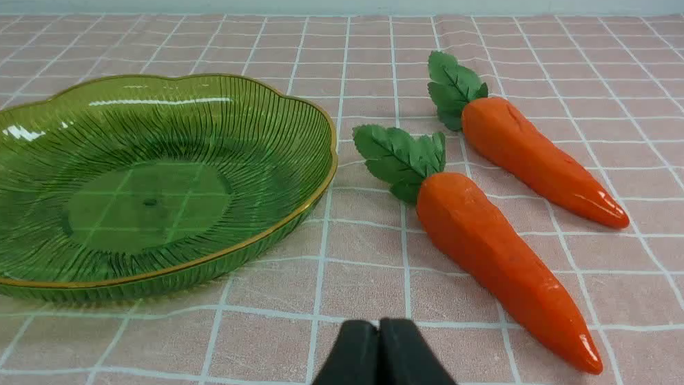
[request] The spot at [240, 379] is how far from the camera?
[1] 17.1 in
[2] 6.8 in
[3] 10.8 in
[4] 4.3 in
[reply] [3]
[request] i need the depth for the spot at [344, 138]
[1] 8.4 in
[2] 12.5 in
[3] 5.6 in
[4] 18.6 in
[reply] [4]
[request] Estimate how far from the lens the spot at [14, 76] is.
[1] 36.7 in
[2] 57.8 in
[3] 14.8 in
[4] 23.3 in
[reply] [4]
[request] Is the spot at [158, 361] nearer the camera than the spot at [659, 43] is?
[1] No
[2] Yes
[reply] [2]
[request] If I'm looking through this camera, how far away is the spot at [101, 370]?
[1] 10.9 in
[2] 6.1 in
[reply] [1]
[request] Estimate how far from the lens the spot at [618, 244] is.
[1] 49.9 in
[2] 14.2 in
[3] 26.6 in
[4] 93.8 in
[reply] [2]
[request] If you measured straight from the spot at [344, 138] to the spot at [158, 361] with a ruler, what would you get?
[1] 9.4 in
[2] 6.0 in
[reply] [1]
